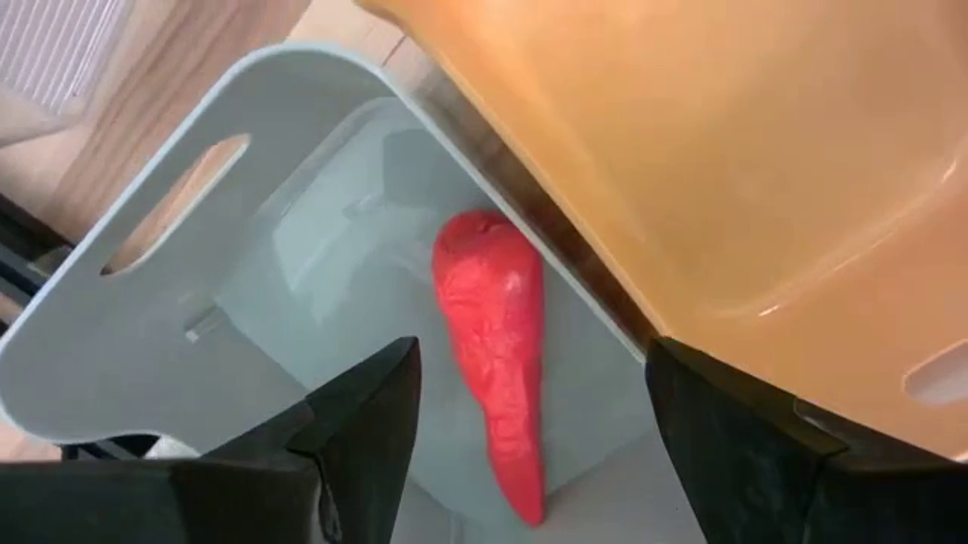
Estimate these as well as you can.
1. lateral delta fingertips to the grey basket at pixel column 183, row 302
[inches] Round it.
5 inches to the left
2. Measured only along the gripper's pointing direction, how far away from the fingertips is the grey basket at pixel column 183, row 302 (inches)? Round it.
3 inches
